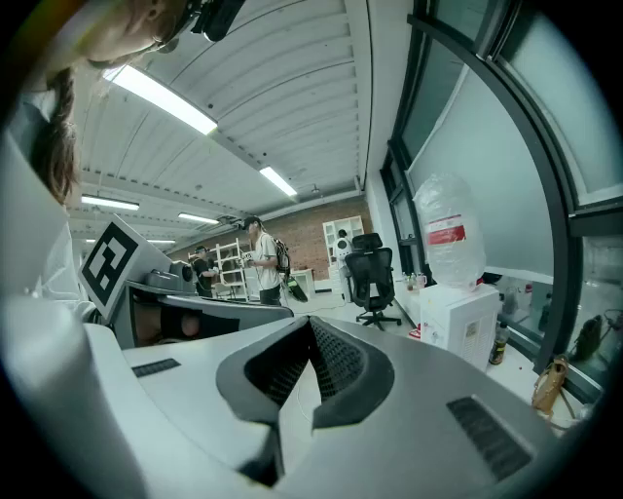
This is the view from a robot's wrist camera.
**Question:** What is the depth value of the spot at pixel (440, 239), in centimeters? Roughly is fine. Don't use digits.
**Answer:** forty-nine centimetres

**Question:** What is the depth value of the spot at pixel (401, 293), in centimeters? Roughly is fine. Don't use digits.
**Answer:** two hundred centimetres

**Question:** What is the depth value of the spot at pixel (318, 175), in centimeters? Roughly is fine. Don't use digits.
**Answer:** three hundred twenty-two centimetres

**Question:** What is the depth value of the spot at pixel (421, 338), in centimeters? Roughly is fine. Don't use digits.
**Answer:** sixty-six centimetres

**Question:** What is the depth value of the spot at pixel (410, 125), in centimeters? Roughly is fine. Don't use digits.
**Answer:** one hundred twenty-eight centimetres

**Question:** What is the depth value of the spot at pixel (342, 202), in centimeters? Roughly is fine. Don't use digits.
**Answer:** four hundred eight centimetres

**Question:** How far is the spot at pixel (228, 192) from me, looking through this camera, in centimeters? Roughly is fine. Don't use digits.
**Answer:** three hundred one centimetres

